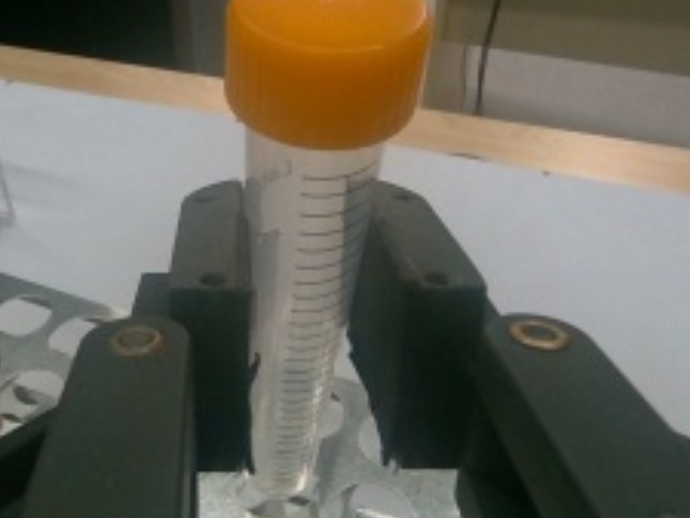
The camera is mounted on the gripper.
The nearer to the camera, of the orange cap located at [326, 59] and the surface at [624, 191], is the orange cap located at [326, 59].
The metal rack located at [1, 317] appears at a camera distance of 0.190 metres.
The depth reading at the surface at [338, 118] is 0.061 metres.
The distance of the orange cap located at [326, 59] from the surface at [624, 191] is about 0.383 metres.
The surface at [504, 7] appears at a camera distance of 1.470 metres.
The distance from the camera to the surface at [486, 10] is 1.488 metres.
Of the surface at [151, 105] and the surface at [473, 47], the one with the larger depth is the surface at [473, 47].
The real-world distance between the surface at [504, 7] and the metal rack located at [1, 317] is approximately 1.463 metres.
